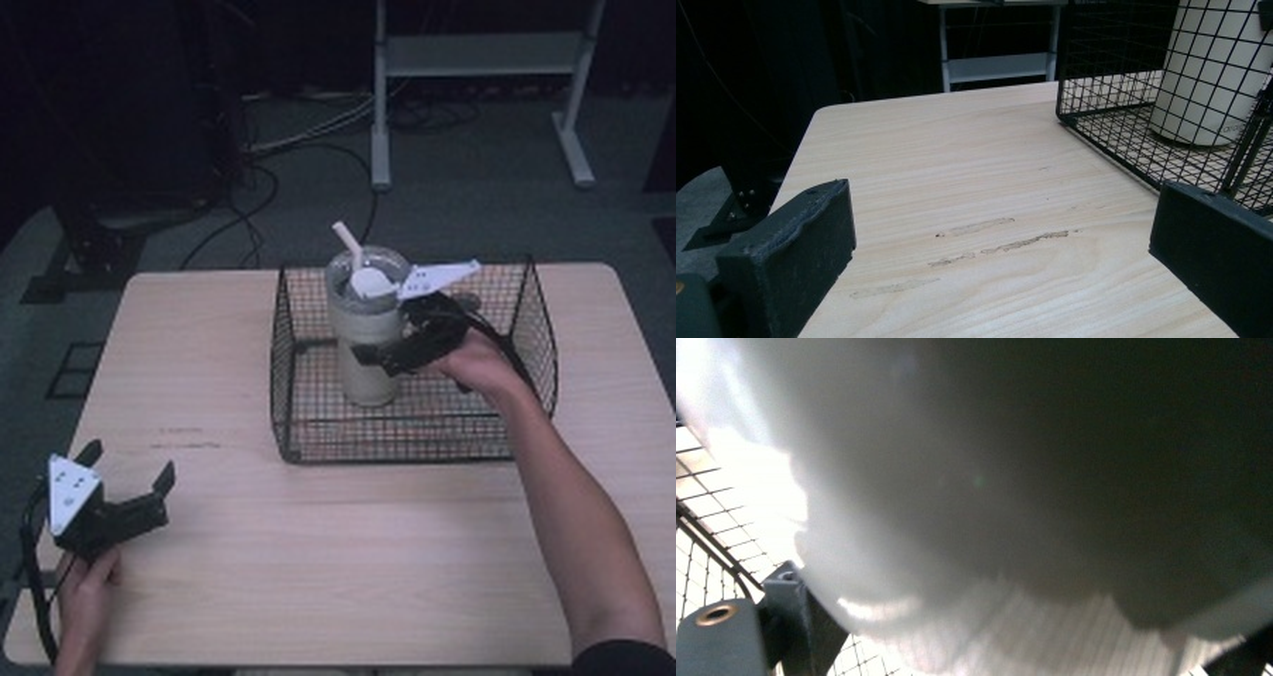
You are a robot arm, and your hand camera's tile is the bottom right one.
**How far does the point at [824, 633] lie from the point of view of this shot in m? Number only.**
0.069

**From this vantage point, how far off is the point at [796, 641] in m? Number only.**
0.064

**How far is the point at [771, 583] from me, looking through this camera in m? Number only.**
0.062

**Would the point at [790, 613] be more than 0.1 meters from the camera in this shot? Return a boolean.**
False

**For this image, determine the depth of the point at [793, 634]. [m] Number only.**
0.064

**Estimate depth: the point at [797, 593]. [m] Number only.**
0.061

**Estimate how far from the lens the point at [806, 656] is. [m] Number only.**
0.065

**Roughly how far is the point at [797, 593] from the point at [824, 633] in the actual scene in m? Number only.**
0.013

